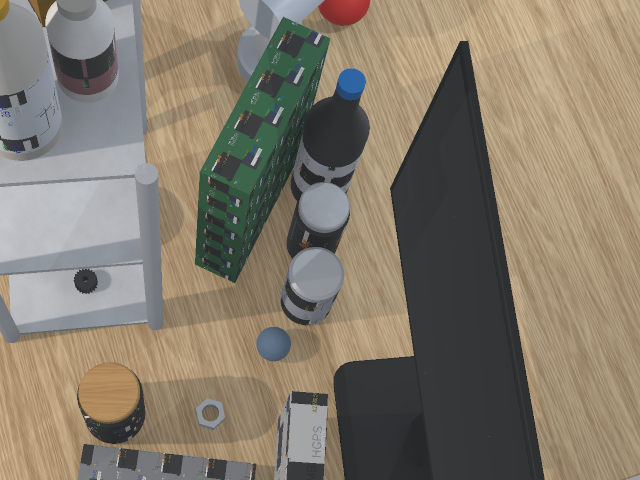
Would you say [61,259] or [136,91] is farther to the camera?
[61,259]

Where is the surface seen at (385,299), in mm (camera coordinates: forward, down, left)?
(1472, 77, -84)

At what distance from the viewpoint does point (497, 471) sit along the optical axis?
103.0cm

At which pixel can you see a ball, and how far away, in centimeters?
[273, 344], 139.1 centimeters

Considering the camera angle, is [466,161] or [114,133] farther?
[466,161]

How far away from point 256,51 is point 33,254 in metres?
0.47

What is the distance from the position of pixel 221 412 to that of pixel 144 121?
386mm

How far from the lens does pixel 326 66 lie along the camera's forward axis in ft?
5.16

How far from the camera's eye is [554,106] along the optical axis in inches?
62.76

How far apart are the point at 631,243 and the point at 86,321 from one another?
28.54 inches

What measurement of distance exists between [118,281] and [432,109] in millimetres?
487

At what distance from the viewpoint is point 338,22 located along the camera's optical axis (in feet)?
5.12

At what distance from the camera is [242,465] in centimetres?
135.4

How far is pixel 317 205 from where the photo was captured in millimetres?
1346

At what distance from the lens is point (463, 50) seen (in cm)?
105.1

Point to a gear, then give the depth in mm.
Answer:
(88, 278), 1408 mm

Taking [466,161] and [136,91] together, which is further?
[466,161]

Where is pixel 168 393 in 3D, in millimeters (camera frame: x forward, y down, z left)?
(1399, 188, 185)

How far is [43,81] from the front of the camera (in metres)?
0.86
